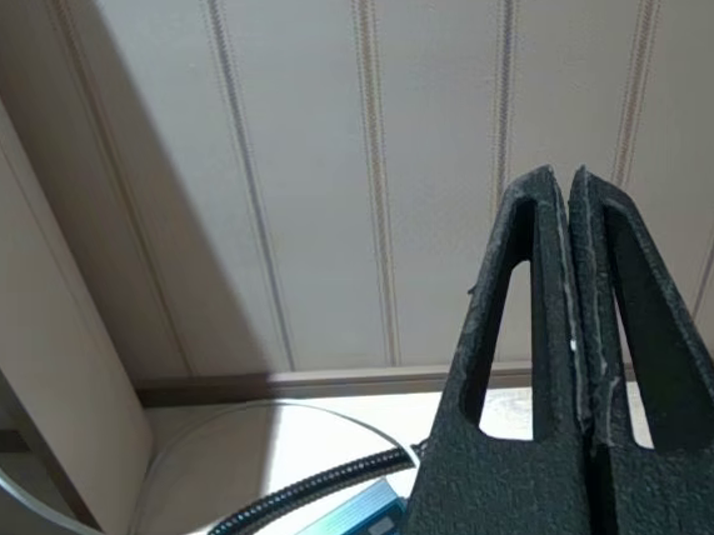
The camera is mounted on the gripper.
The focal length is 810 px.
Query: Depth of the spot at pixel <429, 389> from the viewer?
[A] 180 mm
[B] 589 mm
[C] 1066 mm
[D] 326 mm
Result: [C] 1066 mm
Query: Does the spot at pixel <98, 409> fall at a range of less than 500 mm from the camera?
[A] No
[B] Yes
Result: [A] No
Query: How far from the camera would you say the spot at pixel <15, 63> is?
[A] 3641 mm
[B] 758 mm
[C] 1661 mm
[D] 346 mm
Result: [B] 758 mm
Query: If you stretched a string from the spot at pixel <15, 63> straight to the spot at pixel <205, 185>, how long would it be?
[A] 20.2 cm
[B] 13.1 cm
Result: [A] 20.2 cm
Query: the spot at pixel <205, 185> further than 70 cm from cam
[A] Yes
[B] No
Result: [A] Yes
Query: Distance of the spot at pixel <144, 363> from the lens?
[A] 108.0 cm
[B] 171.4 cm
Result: [A] 108.0 cm
